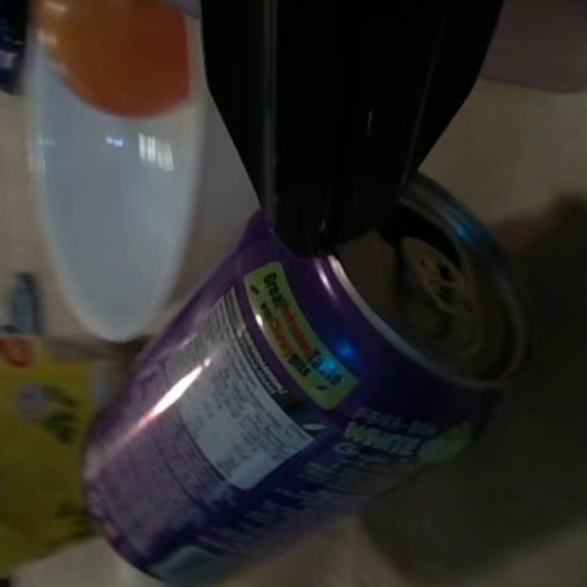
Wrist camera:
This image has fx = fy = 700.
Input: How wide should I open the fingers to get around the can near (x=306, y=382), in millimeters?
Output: about 61 millimetres
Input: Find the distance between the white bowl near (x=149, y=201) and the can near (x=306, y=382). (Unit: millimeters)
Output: about 198 millimetres
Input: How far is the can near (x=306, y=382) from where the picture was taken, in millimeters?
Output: about 129 millimetres
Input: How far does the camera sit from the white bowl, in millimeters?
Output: about 306 millimetres
